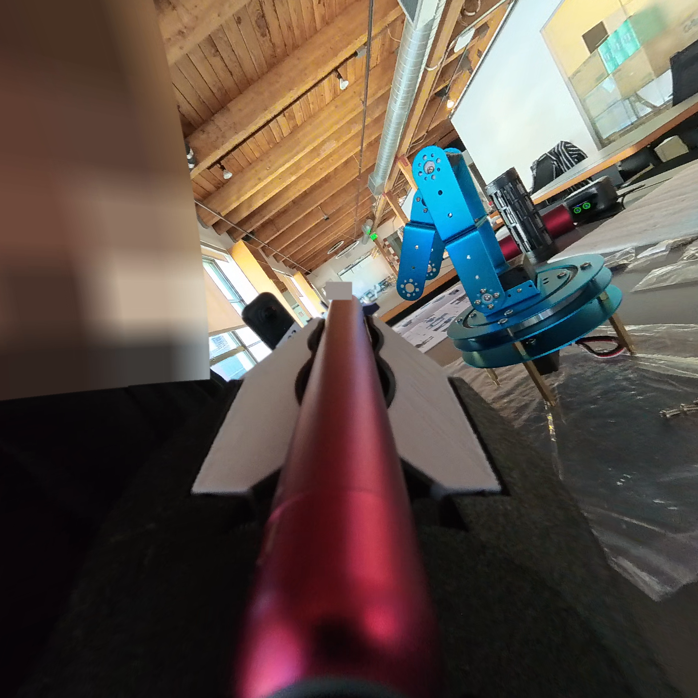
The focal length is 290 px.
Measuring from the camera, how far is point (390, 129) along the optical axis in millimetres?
4905

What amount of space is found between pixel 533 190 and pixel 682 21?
196.7 centimetres

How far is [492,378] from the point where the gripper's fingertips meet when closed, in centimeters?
20.0

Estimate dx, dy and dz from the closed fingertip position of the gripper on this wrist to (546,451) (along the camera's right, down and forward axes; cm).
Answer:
(12.7, 8.1, 3.5)

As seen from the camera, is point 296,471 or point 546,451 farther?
point 546,451

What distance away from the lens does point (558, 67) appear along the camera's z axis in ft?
13.234

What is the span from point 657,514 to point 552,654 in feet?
0.459

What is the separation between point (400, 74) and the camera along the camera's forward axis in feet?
12.448

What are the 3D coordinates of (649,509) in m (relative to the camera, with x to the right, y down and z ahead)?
(0.132, 0.071, 0.129)

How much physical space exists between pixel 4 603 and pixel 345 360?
22.9cm

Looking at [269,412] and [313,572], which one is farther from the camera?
[269,412]

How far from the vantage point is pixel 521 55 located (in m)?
4.359

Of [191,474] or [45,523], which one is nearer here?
[191,474]

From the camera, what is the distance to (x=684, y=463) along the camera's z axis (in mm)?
137

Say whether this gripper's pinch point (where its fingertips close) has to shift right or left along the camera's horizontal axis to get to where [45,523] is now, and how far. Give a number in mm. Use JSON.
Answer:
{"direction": "left", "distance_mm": 185}

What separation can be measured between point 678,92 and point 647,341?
2.854 meters

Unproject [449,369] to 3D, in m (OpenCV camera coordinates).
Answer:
(0.133, 0.028, 0.387)

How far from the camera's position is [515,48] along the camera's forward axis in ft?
14.378

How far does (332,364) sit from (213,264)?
5409 mm

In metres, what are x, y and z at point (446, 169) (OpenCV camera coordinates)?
(0.067, -0.124, 0.202)

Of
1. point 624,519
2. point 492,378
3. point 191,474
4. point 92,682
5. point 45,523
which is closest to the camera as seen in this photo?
point 92,682

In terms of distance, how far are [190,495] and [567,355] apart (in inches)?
11.93

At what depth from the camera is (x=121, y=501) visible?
62mm

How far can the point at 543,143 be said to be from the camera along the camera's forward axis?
489.7cm

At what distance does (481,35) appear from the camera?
4.598 m

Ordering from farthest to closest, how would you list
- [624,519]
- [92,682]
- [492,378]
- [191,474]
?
1. [492,378]
2. [624,519]
3. [191,474]
4. [92,682]

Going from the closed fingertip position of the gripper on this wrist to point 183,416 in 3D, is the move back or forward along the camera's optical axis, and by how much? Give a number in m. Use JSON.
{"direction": "forward", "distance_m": 0.145}
